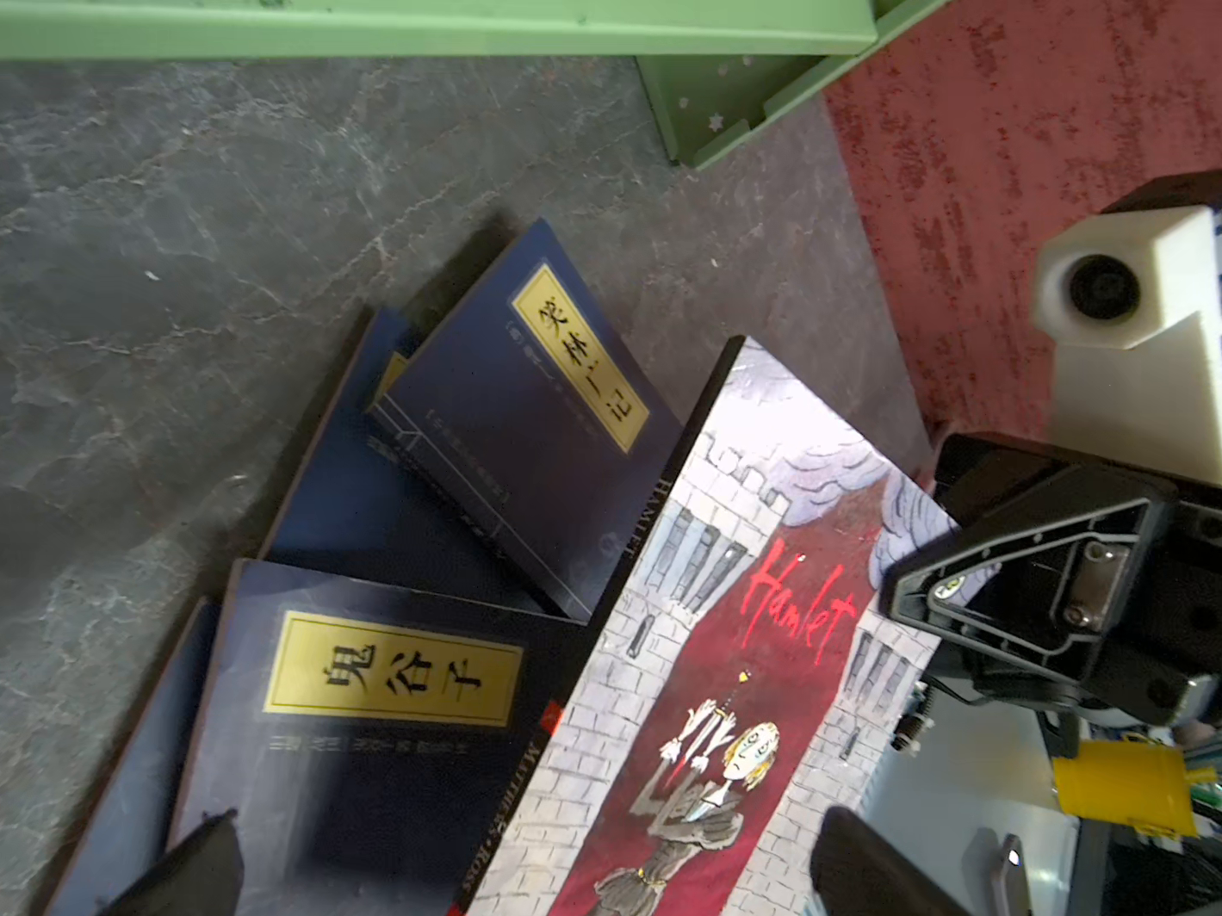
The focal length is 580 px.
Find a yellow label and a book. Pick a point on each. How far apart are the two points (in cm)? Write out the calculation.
Yellow label: at (543, 303), depth ~ 27.5 cm
Book: at (520, 411), depth ~ 26.0 cm
Gap across the image ~ 5.1 cm
Depth gap = 27.5 - 26.0 = 1.5 cm
Distance = sqrt(gap across the image**2 + depth gap**2) = sqrt(5.1**2 + 1.5**2) = 5.3 cm
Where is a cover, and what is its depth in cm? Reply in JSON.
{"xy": [376, 701], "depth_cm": 20.0}
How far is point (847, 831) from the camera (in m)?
0.09
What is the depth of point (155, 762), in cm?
17.6
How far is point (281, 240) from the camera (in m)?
0.23
